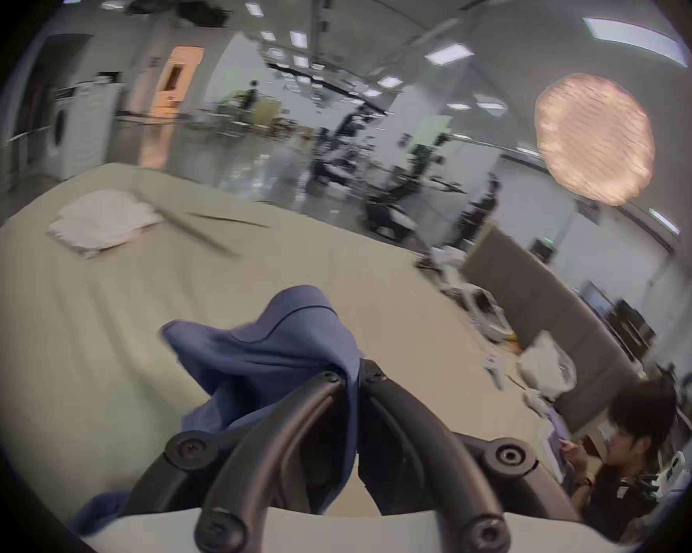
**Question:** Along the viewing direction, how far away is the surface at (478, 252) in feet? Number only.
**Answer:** 3.7

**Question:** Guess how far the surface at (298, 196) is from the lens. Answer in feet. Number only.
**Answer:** 8.7

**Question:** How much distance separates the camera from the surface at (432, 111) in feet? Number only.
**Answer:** 15.0

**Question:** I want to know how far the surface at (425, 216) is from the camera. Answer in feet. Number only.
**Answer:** 11.0

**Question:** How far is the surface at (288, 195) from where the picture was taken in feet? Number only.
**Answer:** 8.2

